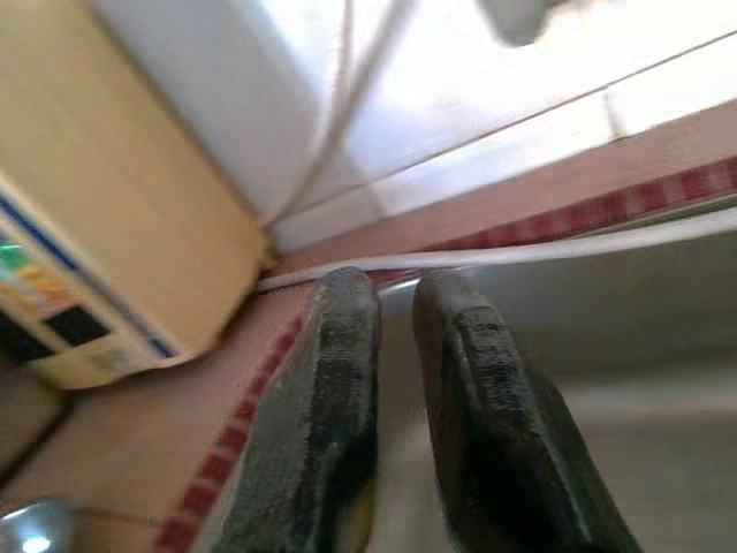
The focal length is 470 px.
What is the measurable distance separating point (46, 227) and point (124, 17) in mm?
200

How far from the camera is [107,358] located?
1.201 feet

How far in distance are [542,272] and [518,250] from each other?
19 millimetres

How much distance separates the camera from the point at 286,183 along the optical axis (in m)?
0.415

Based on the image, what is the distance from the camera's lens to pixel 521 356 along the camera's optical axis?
2.79 inches

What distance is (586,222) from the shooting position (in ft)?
0.846

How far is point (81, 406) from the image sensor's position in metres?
0.448

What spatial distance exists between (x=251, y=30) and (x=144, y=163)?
12.8cm

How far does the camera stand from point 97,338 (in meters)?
0.349

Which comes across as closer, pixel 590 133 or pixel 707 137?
pixel 707 137

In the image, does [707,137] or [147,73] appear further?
[147,73]

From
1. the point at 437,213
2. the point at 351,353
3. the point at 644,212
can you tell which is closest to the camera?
the point at 351,353

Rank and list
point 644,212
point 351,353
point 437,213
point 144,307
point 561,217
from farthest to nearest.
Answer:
point 437,213 → point 144,307 → point 561,217 → point 644,212 → point 351,353

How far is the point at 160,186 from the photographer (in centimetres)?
34.8

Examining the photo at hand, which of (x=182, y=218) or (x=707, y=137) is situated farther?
(x=182, y=218)

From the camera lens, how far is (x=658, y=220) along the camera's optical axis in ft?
0.769

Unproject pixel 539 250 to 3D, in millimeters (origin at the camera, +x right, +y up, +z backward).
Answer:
(101, 10, -264)

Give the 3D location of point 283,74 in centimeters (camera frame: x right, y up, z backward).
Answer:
(-6.3, 14.9, -35.3)

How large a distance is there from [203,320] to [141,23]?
0.248m

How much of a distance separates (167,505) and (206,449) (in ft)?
0.117

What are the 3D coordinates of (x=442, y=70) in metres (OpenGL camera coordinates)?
(0.053, 0.134, -0.310)

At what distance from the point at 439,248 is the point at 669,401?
0.579 ft

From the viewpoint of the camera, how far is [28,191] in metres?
0.273
